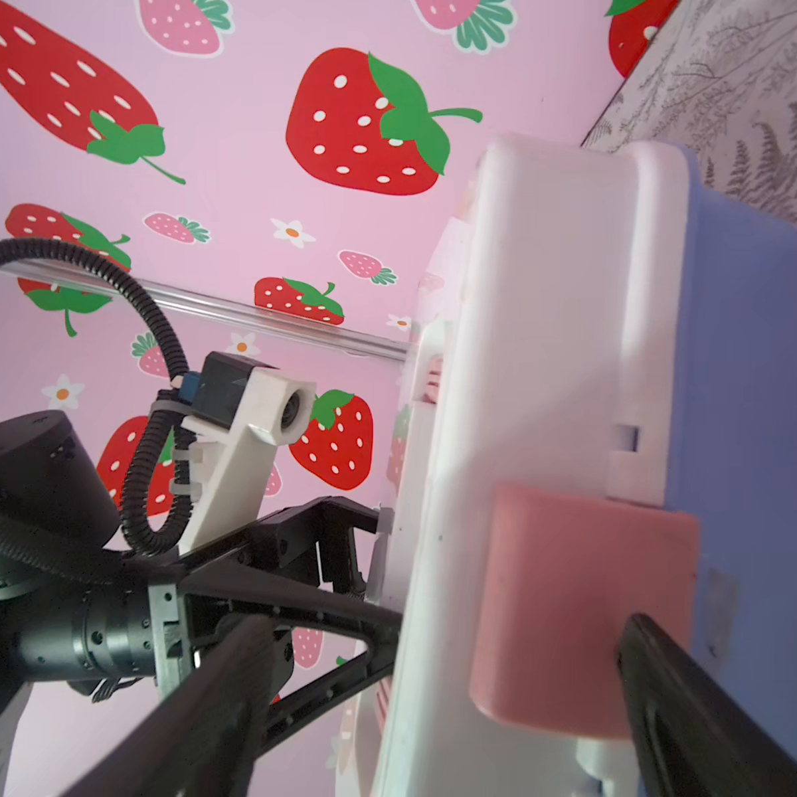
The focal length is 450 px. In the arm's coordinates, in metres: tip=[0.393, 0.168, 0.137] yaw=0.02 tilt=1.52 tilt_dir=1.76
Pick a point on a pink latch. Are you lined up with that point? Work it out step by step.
Pink latch: pixel (575, 606)
Where the gripper would land, going straight down: (550, 659)
Gap right in the picture: about 0.006 m
Gap up in the picture: about 0.009 m
Picture right, in the arm's axes = (cos(yaw), sin(yaw)) = (cos(0.02), sin(0.02)) = (1.000, 0.020)
Picture up, in the arm's axes = (-sin(yaw), cos(yaw)) = (-0.020, 1.000)
Move = gap right * picture right + gap up * picture up = 0.006 * (1.000, 0.020) + 0.009 * (-0.020, 1.000) = (0.006, 0.009) m
Target = tip + move = (0.393, 0.168) + (0.006, 0.009) = (0.399, 0.177) m
Distance to move = sqrt(0.006^2 + 0.009^2) = 0.011 m
Lined up (within 0.02 m)? 0.011 < 0.02, so yes
